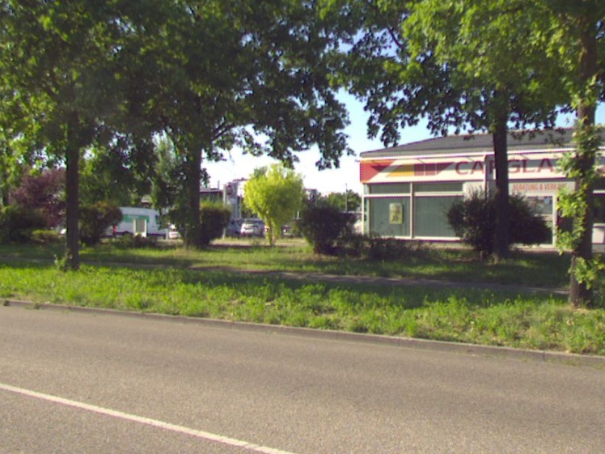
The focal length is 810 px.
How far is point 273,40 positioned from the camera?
2476 cm

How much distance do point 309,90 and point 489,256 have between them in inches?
309

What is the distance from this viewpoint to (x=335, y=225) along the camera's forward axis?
26019 mm

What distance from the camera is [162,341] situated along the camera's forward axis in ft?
37.1

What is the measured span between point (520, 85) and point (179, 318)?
369 inches

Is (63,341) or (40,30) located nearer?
(63,341)

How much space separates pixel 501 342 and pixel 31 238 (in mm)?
29862

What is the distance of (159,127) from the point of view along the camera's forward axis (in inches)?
734

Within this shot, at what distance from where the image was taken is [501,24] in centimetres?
1539

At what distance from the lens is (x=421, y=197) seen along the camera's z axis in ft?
117

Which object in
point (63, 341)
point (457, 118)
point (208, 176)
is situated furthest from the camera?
point (457, 118)

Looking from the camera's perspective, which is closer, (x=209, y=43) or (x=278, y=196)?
(x=209, y=43)

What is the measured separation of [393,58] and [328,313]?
9.51 metres

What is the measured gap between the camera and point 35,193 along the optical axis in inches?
2386

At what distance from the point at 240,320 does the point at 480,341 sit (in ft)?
13.1

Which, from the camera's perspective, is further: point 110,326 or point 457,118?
point 457,118

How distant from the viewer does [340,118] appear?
2889cm

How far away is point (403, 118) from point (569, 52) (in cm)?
1274

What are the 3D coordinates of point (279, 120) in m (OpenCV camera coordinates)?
(-0.73, -3.22, 24.82)

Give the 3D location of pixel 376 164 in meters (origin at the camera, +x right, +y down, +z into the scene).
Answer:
(3.34, -2.77, 36.93)

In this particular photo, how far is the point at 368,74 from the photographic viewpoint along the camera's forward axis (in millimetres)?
20981

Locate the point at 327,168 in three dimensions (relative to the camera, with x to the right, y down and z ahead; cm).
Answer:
(87, -206, 2933)

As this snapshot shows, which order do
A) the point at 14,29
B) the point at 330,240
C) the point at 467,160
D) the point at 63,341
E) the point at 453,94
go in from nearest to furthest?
the point at 63,341 < the point at 14,29 < the point at 453,94 < the point at 330,240 < the point at 467,160
